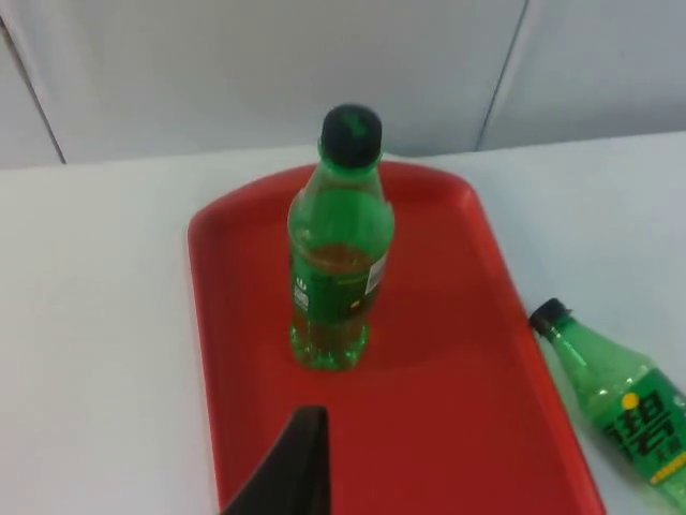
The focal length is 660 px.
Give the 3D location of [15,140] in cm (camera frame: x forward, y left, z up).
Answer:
(54.9, 27.4, 10.7)

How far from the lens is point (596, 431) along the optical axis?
497 millimetres

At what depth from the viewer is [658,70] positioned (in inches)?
24.96

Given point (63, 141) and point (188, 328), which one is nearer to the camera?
point (188, 328)

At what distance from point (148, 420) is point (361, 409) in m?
0.154

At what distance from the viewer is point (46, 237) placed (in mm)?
545

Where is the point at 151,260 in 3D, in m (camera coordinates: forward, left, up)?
(0.542, 0.161, 0.008)

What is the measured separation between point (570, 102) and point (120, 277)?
451 mm

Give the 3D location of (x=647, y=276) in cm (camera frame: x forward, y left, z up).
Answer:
(57.4, -26.0, -0.6)

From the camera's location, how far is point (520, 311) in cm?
53.2

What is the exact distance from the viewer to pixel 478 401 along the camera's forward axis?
49.8 cm

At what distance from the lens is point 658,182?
24.87 inches

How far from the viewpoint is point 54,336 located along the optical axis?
50.2 centimetres

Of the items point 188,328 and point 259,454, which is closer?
point 259,454

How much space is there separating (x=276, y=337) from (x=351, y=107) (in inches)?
9.79

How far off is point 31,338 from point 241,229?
18.1 cm

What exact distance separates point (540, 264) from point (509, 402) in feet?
0.445

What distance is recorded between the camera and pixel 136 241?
1.804ft

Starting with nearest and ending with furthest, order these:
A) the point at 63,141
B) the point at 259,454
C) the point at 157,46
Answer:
1. the point at 259,454
2. the point at 157,46
3. the point at 63,141

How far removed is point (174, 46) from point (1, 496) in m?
0.339

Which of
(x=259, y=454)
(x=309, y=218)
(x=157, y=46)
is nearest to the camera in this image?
(x=309, y=218)

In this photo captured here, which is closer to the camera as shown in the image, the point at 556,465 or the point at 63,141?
the point at 556,465

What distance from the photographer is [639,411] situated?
44.9 cm
